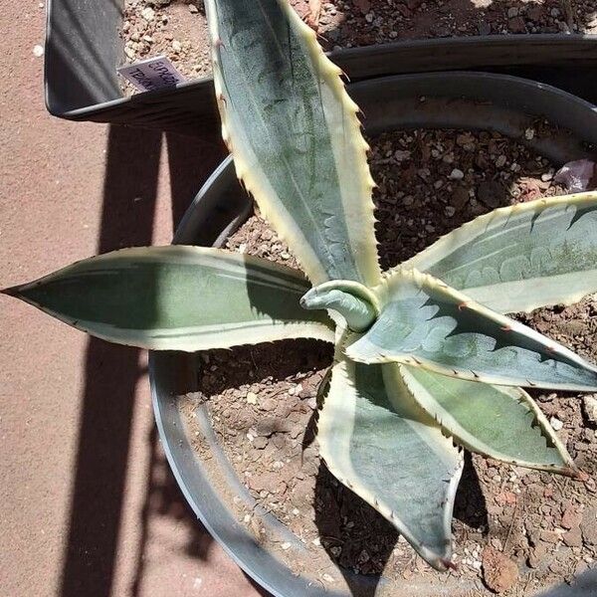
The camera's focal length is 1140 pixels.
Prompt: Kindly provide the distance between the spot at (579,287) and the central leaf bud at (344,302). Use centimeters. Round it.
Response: 14cm

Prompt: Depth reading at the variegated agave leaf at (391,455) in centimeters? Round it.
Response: 68cm

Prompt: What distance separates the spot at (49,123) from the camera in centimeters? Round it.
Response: 105cm

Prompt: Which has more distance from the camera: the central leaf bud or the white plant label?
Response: the white plant label

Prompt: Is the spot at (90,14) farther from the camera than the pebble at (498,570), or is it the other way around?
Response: the spot at (90,14)

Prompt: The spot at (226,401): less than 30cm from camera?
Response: nope

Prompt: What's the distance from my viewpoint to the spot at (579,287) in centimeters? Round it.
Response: 67cm

